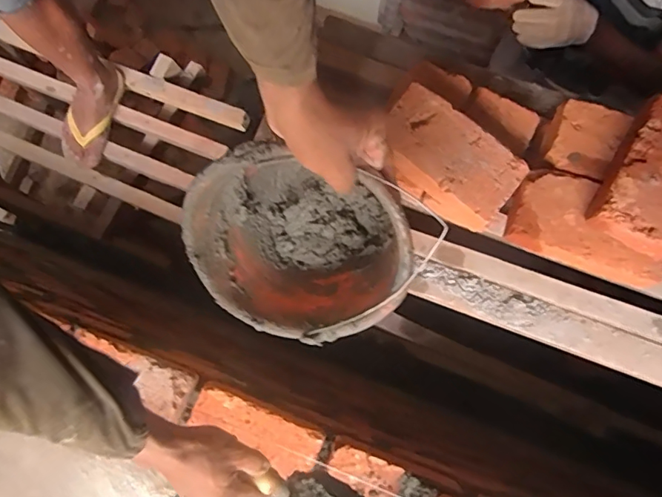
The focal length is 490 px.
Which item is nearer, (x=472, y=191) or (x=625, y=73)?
(x=472, y=191)

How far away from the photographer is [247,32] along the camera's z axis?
34.8 centimetres

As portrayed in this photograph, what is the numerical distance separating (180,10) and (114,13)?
31.5 cm

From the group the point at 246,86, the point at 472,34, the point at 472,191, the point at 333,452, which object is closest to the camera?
the point at 472,191

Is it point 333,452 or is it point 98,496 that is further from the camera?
point 98,496

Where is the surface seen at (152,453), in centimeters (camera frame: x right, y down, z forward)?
(-17.0, 19.5, 45.6)

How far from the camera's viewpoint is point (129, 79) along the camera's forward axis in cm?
111.6

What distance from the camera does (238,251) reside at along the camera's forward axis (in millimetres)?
602

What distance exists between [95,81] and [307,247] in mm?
724

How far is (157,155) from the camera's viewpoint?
3.740 feet

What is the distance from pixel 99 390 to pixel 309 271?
290 millimetres

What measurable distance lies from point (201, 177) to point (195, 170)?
67.9 cm

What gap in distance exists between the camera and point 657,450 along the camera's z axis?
1.45 m

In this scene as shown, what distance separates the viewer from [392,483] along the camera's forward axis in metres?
0.69

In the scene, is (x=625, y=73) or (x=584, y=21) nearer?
(x=584, y=21)

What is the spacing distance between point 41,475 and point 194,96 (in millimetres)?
1808

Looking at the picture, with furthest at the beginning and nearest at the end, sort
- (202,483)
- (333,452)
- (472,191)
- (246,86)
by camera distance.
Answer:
(246,86) > (333,452) > (472,191) > (202,483)

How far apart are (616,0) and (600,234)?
0.75m

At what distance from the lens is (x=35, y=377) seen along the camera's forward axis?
0.36 meters

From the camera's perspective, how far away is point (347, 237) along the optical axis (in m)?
0.61

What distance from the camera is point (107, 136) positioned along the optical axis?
3.638 feet

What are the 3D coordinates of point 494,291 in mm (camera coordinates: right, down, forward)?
(242, 63, 731)

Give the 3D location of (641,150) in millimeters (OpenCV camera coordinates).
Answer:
(379, -119, 607)
